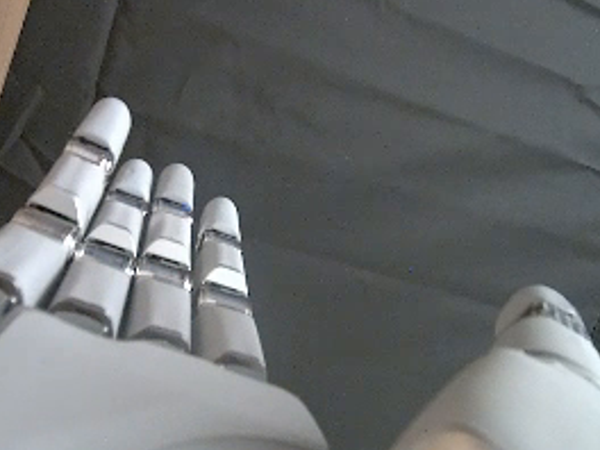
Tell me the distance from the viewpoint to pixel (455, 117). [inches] ~26.2 in
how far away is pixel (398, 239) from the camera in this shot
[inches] ~26.8 in
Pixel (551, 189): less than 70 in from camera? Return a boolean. True
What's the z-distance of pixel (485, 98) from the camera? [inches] ~26.4 in
